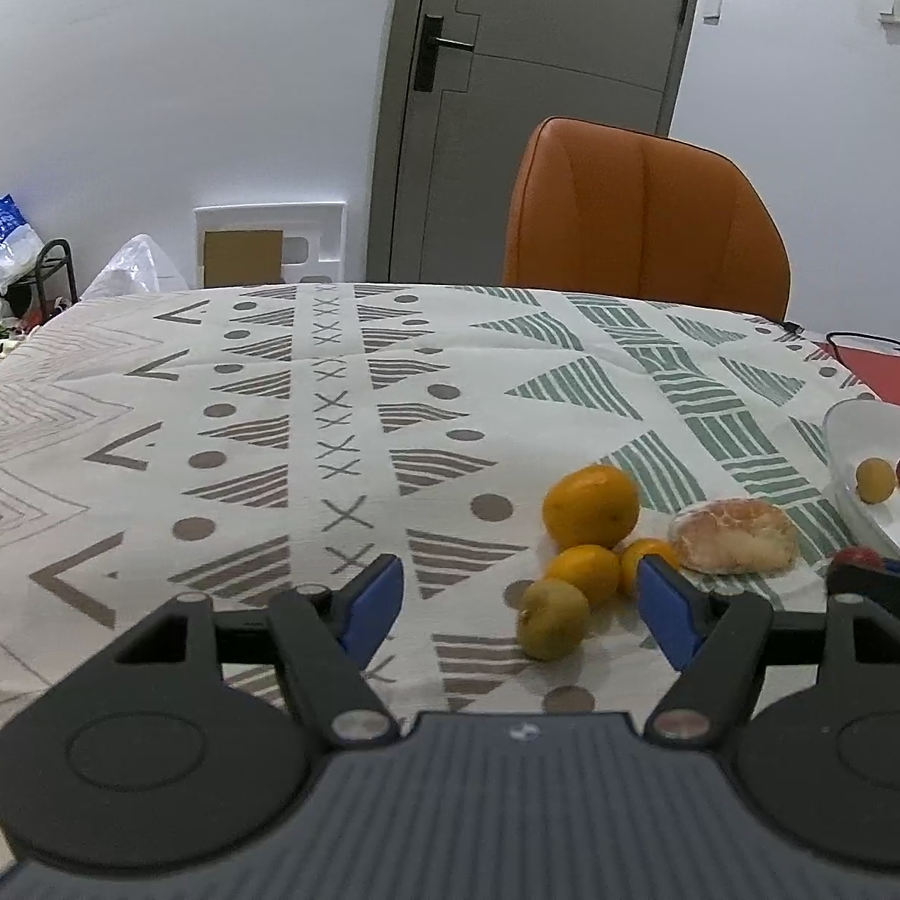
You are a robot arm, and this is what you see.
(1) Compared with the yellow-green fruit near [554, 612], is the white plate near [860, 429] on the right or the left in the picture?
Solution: Right
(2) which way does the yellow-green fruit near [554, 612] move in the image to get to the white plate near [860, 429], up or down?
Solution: Up
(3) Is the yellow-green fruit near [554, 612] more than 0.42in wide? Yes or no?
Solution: Yes
